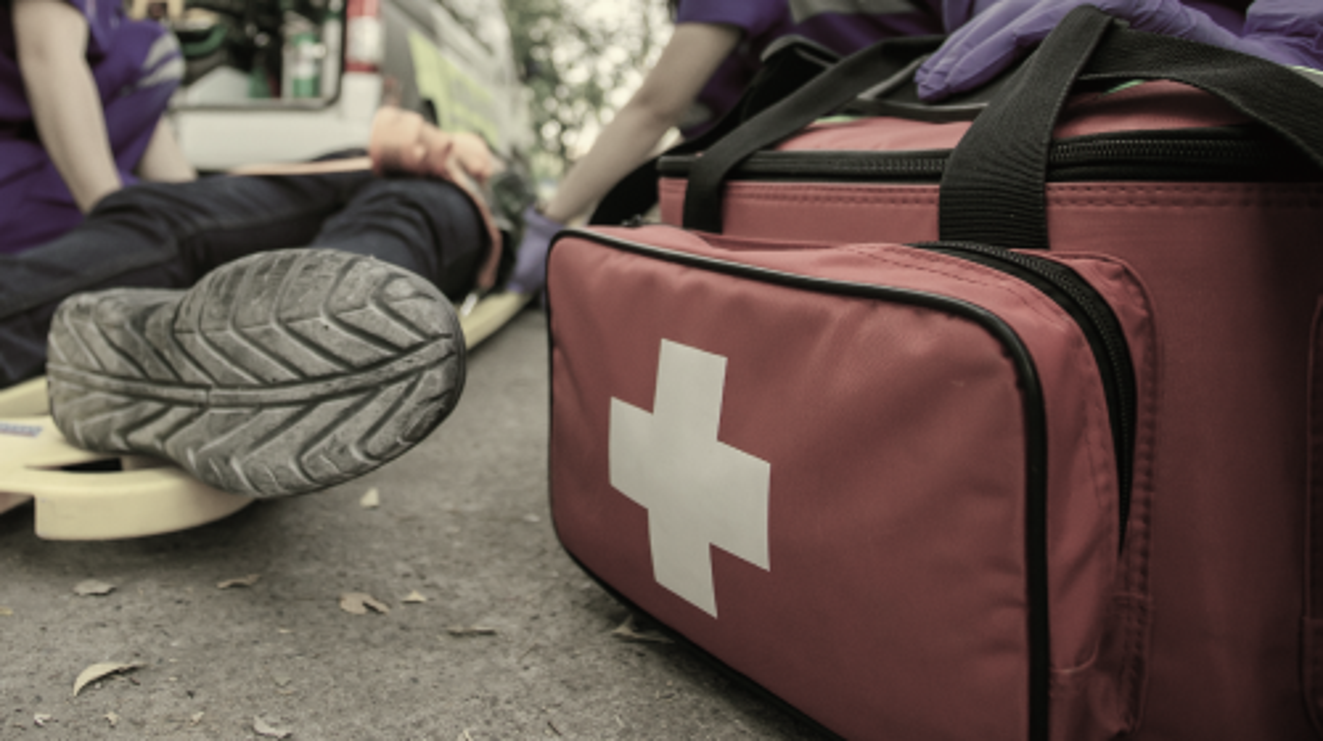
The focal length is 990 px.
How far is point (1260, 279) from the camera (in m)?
0.439
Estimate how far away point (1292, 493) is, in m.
0.448
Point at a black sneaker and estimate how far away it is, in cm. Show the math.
Position in the image: (260, 371)
Endpoints: (54, 382), (461, 361)
Apparent size = √((461 − 54)² + (382 − 361)²) = 408 px
Actual size ≈ 25.1 cm
Distance = focal length × actual size ÷ apparent size = 990 × 25.1 ÷ 408 = 60.9 cm
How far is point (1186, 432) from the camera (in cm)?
46.0
